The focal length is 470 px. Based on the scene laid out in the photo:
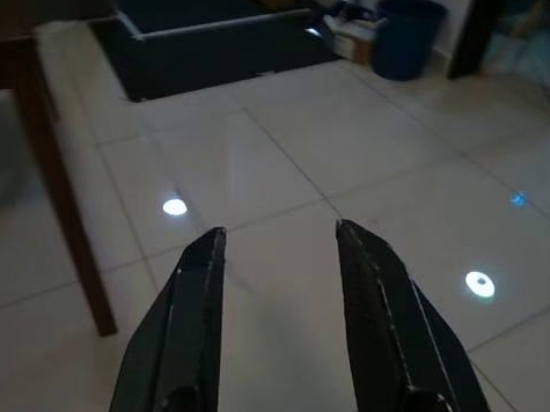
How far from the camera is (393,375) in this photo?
73 mm

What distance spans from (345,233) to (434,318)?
0.103 feet

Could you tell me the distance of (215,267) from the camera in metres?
0.098

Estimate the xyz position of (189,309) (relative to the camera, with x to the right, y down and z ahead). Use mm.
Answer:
(-14, 17, 79)

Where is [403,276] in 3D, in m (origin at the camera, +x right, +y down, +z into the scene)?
(0.023, 0.013, 0.088)

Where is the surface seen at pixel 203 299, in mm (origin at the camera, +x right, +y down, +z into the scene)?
(-12, 16, 81)

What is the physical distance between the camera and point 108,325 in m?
0.974

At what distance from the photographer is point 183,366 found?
2.73 inches

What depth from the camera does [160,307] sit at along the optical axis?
8.3 centimetres

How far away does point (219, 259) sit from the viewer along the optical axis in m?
0.105

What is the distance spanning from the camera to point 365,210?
4.315 feet

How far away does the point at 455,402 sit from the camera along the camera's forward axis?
68 millimetres

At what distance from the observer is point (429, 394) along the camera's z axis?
0.068 metres

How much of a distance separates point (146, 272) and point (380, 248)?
1082 mm
